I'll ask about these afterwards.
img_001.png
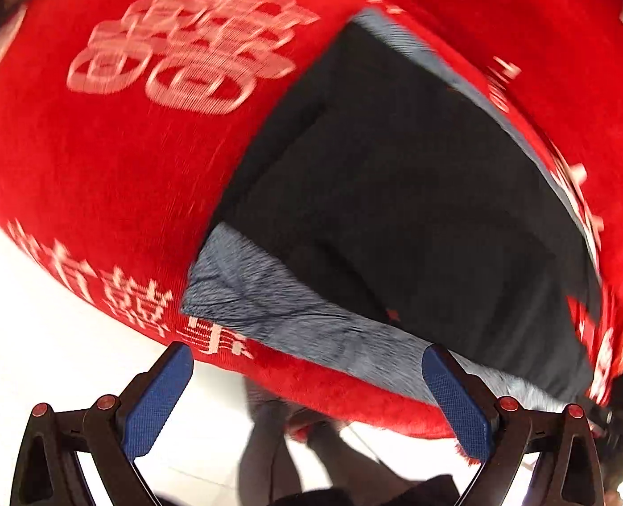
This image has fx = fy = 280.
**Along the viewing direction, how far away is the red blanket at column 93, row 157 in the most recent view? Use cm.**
I'd estimate 13.5 centimeters.

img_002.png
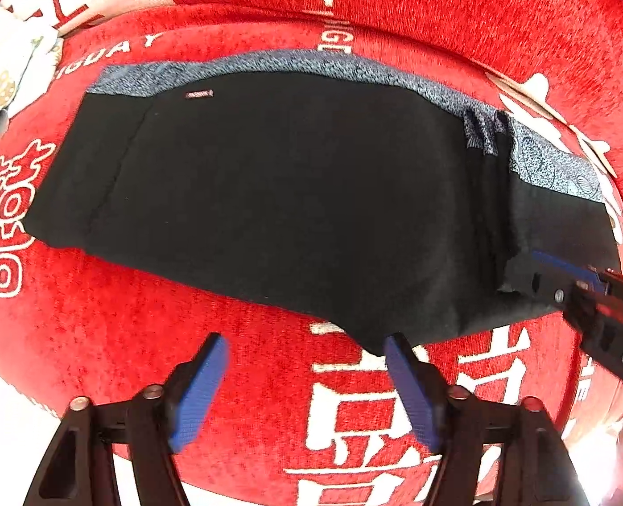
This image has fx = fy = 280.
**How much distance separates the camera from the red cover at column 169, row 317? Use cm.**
15.9 centimeters.

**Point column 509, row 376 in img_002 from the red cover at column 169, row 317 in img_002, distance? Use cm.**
approx 26.0 centimeters

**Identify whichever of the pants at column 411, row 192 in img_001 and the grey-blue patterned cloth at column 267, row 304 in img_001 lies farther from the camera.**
The pants.

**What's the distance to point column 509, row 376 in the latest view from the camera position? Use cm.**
Around 16.2 centimeters.

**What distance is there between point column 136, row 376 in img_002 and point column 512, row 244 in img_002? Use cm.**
Approximately 27.5 centimeters.

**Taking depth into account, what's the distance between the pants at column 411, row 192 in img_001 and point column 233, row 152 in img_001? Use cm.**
roughly 12.8 centimeters

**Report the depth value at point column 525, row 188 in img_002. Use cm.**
15.1 centimeters, roughly.

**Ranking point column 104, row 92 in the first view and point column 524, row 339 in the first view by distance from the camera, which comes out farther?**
Point column 524, row 339 in the first view, it's more distant.

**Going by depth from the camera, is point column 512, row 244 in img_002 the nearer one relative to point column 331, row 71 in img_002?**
yep

